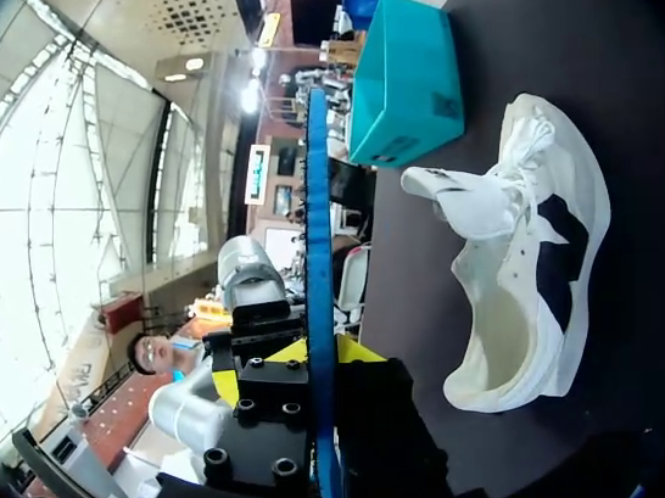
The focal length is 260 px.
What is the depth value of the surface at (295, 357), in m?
0.09 m
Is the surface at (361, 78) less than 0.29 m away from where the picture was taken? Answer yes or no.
no
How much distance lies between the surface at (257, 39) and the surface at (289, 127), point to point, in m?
2.70 m
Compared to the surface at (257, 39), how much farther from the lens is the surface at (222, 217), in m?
2.64 m
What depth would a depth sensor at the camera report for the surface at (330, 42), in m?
4.00 m
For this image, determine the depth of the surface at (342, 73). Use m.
3.62 m
